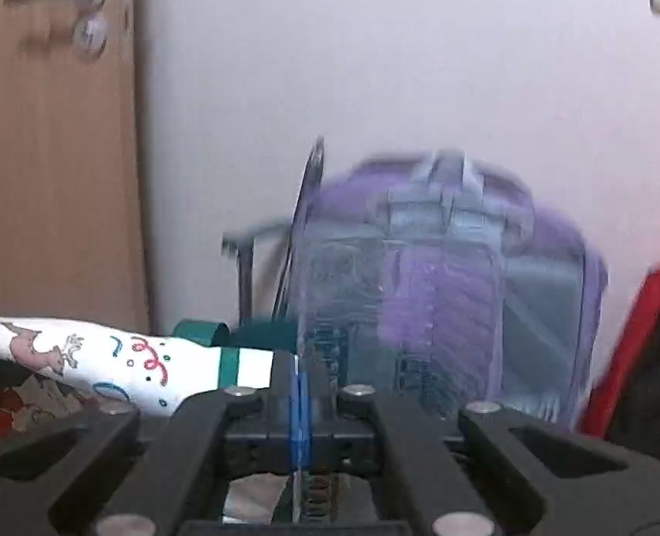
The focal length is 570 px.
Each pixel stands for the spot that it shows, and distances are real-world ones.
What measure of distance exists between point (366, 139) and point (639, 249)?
1.184ft

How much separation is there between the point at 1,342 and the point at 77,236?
2.330ft

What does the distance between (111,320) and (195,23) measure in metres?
0.475

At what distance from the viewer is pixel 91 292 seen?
0.850 meters

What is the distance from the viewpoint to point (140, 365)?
0.567 feet

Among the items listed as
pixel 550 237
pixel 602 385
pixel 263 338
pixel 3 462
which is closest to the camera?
pixel 3 462

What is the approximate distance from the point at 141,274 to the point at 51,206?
0.592ft

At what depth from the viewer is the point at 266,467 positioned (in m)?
0.095

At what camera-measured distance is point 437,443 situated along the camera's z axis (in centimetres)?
8.4

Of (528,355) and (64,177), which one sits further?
(64,177)

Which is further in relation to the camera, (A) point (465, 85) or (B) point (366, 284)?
(A) point (465, 85)

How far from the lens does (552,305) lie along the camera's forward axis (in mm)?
487

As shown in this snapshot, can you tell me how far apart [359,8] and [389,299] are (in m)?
0.365

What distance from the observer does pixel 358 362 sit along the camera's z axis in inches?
20.39

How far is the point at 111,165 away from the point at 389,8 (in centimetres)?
43.7

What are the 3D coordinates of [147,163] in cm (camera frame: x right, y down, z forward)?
(-28.9, -16.4, 86.6)

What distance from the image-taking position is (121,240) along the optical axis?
80.1 centimetres

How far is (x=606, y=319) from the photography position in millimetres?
633

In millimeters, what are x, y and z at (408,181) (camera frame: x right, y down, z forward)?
(71, -77, 509)

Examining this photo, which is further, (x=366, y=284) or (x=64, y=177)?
(x=64, y=177)

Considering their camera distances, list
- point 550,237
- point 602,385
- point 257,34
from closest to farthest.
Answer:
point 550,237 → point 602,385 → point 257,34

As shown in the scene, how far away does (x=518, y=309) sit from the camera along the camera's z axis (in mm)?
495

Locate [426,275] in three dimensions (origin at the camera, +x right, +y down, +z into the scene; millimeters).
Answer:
(86, 7, 509)
